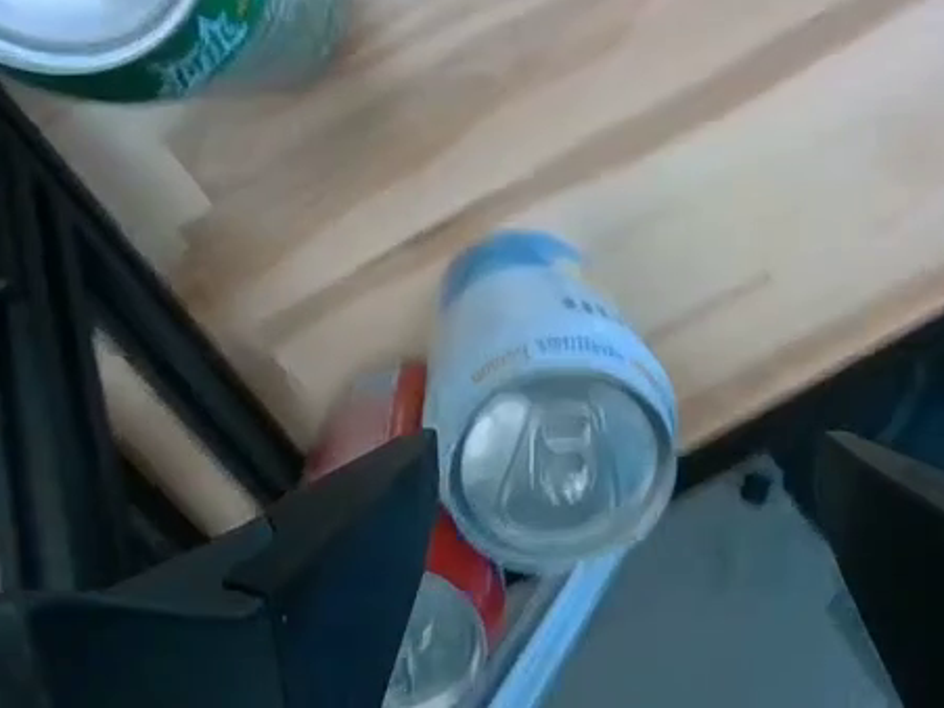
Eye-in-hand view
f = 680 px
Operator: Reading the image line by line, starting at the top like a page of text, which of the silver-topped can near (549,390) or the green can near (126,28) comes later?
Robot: the silver-topped can
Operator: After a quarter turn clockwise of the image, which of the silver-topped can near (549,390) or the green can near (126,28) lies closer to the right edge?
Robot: the green can
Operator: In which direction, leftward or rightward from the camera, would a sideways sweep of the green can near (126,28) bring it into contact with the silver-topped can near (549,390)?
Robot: rightward
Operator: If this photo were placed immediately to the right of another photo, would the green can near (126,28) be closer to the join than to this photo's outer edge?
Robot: yes
